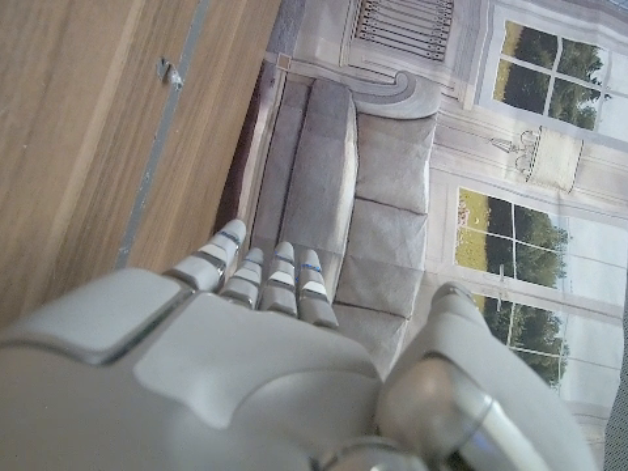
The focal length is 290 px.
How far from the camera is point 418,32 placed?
58.9 cm

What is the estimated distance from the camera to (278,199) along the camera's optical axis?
53.7 centimetres

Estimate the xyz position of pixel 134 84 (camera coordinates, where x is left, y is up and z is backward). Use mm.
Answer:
(129, 101, -224)

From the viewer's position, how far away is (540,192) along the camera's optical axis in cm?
59.9

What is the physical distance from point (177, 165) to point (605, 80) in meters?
0.871

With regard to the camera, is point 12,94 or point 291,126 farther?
point 291,126

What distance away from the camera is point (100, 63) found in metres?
0.186

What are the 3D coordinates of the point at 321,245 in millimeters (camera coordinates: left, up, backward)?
(-15, -17, -528)

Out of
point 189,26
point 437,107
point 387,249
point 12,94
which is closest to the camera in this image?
point 12,94

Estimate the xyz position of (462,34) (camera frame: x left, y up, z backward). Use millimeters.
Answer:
(-308, 382, -591)

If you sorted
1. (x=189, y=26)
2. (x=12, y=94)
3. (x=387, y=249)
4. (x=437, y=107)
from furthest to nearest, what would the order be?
1. (x=437, y=107)
2. (x=387, y=249)
3. (x=189, y=26)
4. (x=12, y=94)

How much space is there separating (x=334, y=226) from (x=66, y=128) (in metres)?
0.398

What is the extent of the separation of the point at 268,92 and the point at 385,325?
18.38 inches

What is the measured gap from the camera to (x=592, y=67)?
605 mm

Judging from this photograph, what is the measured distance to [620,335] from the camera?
55.6 centimetres

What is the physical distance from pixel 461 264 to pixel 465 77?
0.359m

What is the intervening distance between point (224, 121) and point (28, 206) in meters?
0.325

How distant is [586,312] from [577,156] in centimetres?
31.1

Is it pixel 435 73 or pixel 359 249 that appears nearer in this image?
pixel 359 249

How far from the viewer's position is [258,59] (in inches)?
21.17

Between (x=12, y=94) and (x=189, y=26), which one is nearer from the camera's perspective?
(x=12, y=94)

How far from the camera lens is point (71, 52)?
0.543 ft

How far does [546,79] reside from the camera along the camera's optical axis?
0.601 metres
